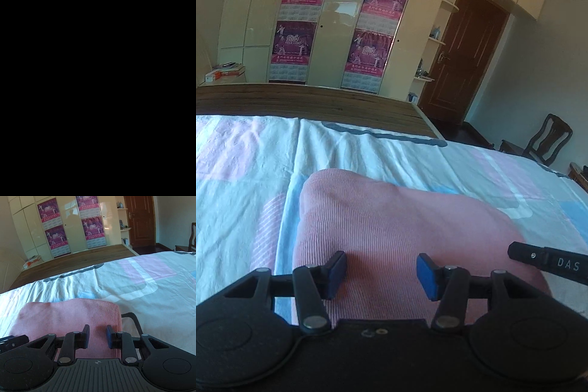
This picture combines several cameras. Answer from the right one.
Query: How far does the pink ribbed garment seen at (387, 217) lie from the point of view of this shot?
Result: About 0.189m.
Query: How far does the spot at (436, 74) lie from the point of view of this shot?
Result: About 2.665m.
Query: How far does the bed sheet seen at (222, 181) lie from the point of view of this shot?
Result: About 0.211m.
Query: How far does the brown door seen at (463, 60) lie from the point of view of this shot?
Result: About 2.597m.
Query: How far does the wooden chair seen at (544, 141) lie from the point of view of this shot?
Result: About 2.012m.
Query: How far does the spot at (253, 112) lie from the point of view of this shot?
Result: About 1.056m.
